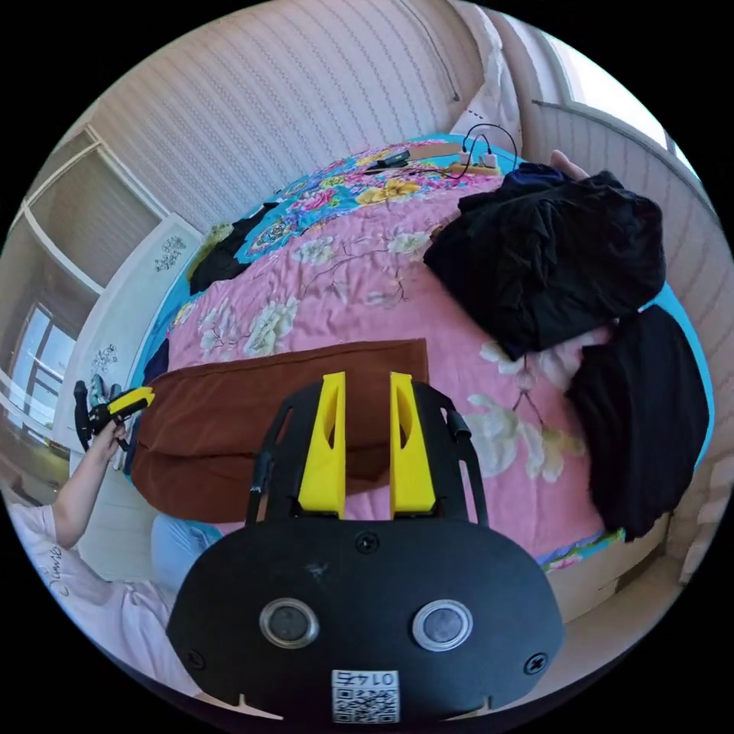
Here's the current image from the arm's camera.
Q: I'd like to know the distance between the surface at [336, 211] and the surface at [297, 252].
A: I'd say 9.2 inches.
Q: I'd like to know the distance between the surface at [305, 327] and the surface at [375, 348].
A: I'd say 6.0 inches.
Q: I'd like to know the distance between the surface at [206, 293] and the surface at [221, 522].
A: I'd say 31.2 inches.
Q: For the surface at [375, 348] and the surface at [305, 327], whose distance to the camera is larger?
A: That would be the surface at [305, 327].
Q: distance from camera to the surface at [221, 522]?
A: 10.3 inches.
